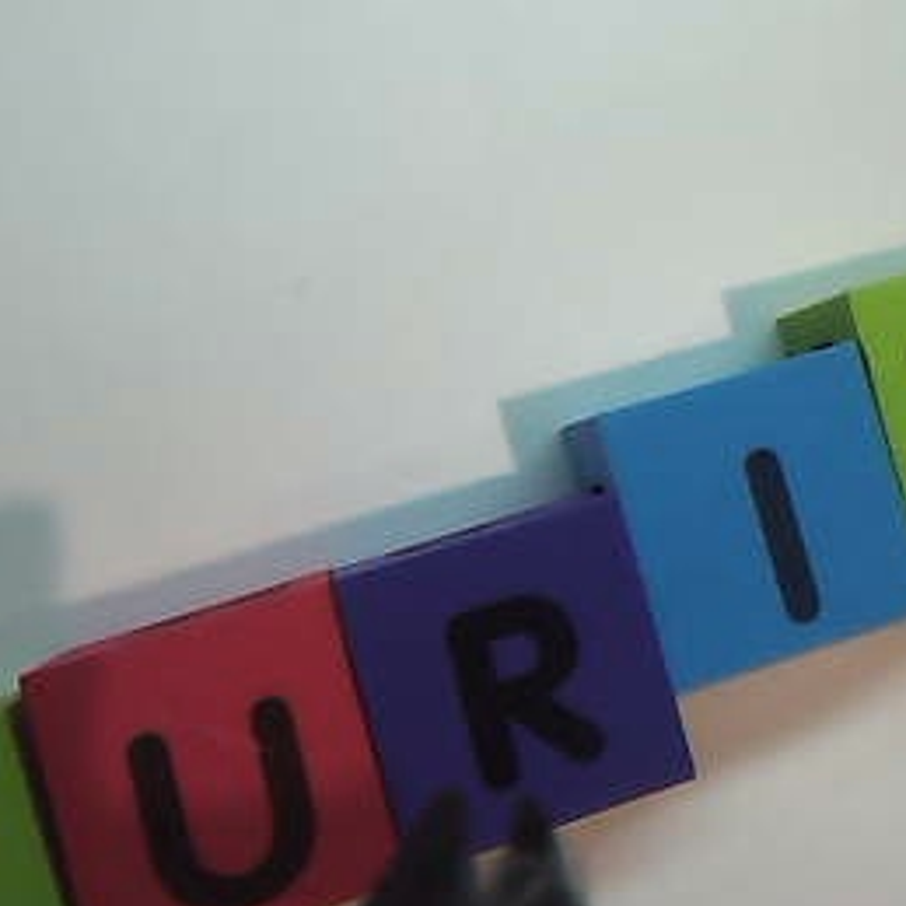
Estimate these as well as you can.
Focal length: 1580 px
Approaching the purple block seen at 505,641 to sweep it apart from the red block seen at 201,743: come at it from the right or left, in camera terms?
left
A bar sliding in from the left side of the image would reach which one last, the red block seen at 201,743 or the purple block seen at 505,641?
the purple block
